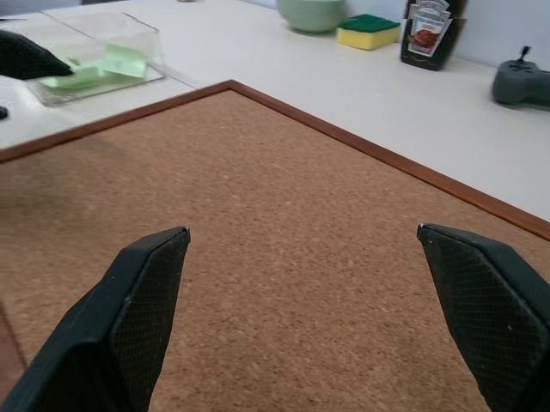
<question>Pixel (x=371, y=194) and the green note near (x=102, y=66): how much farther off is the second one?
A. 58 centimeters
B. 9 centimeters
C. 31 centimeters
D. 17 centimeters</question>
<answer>D. 17 centimeters</answer>
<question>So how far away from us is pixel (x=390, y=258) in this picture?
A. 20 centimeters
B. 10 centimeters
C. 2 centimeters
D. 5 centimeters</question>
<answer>A. 20 centimeters</answer>
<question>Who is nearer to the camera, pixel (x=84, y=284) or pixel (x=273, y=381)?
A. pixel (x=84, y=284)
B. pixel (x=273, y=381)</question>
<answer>B. pixel (x=273, y=381)</answer>
